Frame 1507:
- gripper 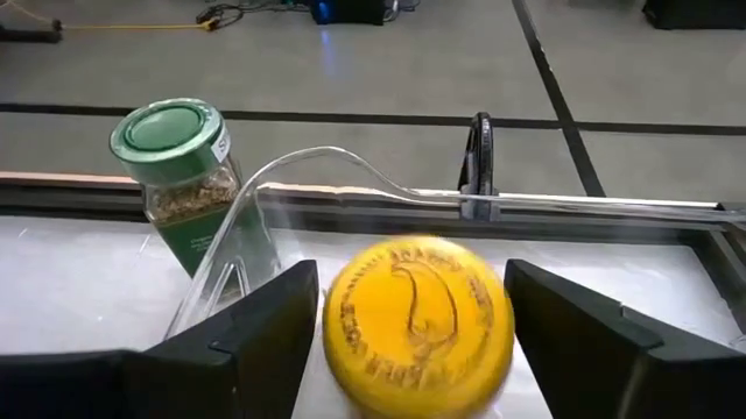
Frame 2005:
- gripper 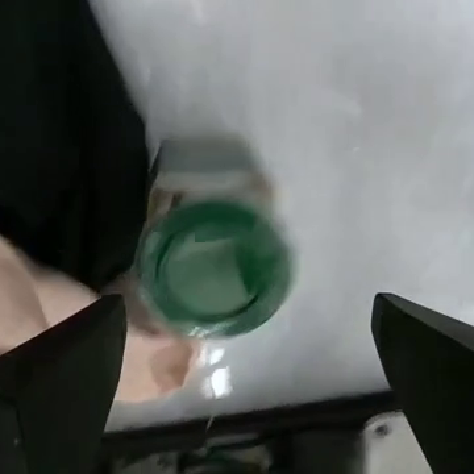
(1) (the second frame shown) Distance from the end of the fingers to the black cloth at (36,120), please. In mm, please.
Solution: 114 millimetres
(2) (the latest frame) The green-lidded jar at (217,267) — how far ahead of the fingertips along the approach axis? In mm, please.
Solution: 20 millimetres
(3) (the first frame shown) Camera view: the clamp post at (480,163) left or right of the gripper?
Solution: right
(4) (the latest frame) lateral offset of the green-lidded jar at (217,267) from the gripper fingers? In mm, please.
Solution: 9 millimetres left
